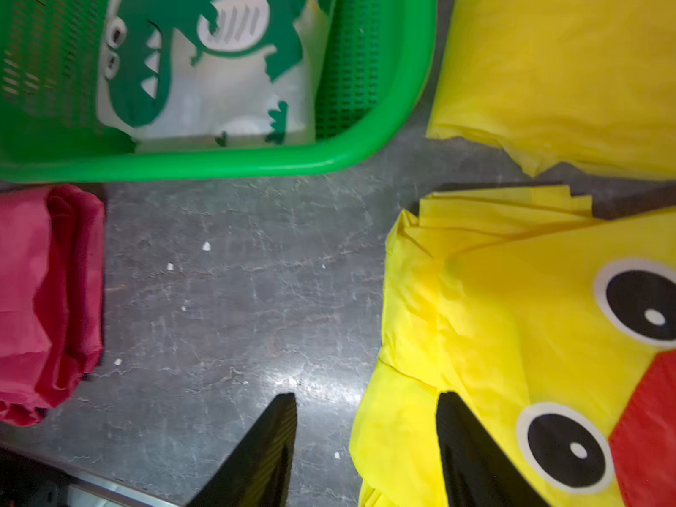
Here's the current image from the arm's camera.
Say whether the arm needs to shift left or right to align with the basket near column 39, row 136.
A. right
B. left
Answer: B
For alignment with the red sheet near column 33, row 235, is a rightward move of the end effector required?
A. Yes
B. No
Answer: B
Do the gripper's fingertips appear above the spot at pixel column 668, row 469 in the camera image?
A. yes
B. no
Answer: A
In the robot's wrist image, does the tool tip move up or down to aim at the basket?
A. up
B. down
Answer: A
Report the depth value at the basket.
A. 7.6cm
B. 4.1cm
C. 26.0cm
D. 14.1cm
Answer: C
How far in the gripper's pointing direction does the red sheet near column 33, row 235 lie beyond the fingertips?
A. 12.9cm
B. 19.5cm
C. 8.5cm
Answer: B
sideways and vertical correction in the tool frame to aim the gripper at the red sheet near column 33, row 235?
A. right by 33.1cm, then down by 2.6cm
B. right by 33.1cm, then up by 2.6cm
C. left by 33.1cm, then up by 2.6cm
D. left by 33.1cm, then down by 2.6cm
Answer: D
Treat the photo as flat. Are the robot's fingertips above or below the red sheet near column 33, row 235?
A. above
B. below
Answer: B
